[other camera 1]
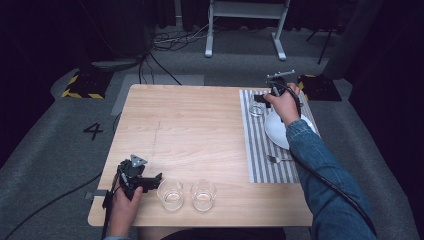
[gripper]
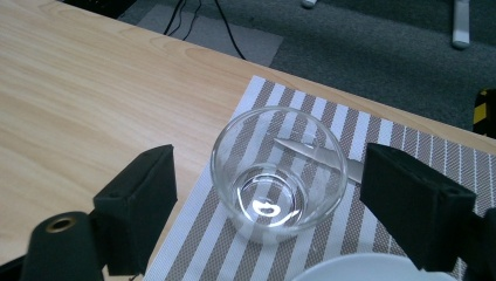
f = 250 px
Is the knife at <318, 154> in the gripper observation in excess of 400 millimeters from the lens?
no
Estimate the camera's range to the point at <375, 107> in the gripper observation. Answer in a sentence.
From the look of it, the point at <375, 107> in the gripper observation is 261 millimeters from the camera.
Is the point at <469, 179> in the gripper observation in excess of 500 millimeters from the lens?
no
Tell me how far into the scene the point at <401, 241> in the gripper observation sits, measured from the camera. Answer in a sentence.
The z-distance from the camera to the point at <401, 241> in the gripper observation is 76 millimeters.
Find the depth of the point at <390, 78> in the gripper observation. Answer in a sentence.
The depth of the point at <390, 78> in the gripper observation is 1155 millimeters.
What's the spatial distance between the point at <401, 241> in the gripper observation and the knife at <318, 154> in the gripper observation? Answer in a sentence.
Measured in 3D, the distance from the point at <401, 241> in the gripper observation to the knife at <318, 154> in the gripper observation is 88 millimeters.
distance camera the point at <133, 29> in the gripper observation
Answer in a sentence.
The point at <133, 29> in the gripper observation has a depth from the camera of 310 millimeters.
